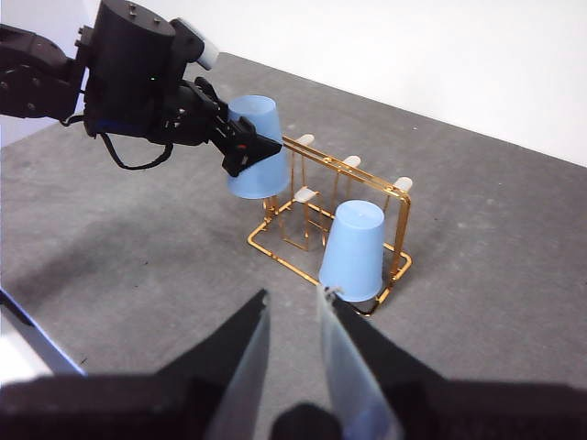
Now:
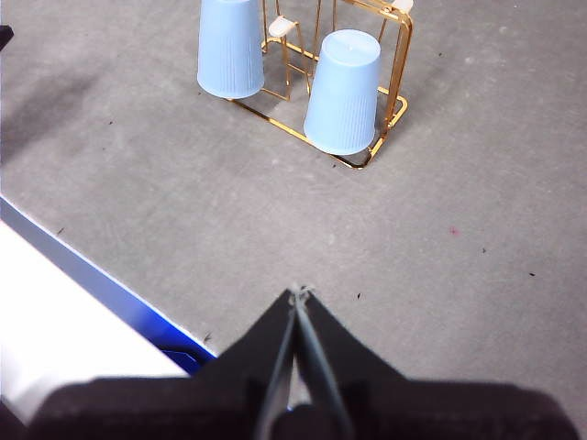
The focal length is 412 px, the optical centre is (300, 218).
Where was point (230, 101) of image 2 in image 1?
[253, 248]
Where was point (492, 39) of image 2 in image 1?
[481, 209]
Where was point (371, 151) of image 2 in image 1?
[378, 300]
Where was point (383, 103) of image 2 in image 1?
[389, 258]
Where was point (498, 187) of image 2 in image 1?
[497, 341]
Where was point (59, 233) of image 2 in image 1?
[81, 363]
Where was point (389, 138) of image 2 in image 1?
[394, 289]
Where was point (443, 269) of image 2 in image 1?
hidden
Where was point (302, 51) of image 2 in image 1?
[320, 210]
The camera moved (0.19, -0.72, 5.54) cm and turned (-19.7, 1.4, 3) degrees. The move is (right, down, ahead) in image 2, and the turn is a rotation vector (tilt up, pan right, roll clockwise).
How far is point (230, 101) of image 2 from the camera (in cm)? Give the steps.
Match in image 1: (253, 248)
Lens distortion: small
Without the rotation = (253, 248) rotated by (19.7, -1.4, -3) degrees = (239, 106)
Disparity in x = 239 - 230 = 9 px, too small to triangulate
Depth by eye: about 55.4 cm
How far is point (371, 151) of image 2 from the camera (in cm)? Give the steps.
Match in image 1: (378, 300)
Lens distortion: small
Without the rotation = (378, 300) rotated by (19.7, -1.4, -3) degrees = (367, 153)
Disparity in x = 367 - 371 = -4 px, too small to triangulate
Depth by eye: about 51.0 cm
